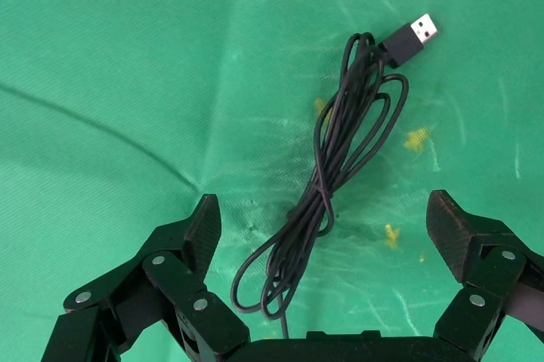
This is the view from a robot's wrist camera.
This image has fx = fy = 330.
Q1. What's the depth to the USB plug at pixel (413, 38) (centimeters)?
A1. Roughly 16 centimeters.

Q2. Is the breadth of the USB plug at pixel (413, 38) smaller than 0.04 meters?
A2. Yep.

